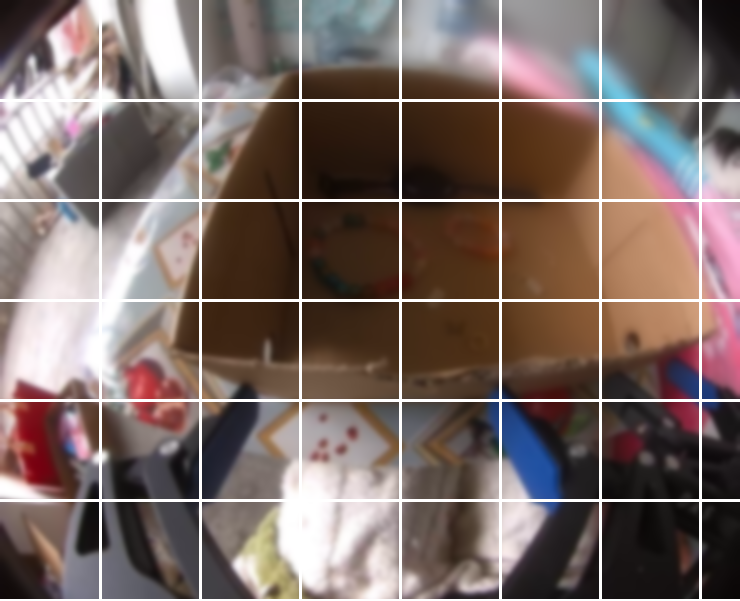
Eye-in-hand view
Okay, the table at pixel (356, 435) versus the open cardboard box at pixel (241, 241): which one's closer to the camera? open cardboard box
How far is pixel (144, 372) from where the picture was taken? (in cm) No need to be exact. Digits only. 17
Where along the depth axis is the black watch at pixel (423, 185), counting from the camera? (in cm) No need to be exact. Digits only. 23
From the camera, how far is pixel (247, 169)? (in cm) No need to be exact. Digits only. 12
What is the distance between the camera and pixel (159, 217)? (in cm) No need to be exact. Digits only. 23
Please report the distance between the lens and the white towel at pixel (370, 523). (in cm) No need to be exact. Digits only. 16
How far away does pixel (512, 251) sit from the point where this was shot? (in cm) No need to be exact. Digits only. 22
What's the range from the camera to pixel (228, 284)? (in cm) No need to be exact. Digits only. 11
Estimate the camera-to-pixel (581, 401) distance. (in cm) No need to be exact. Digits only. 17
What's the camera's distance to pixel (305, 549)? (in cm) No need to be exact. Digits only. 16
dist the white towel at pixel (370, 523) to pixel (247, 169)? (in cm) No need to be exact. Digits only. 23
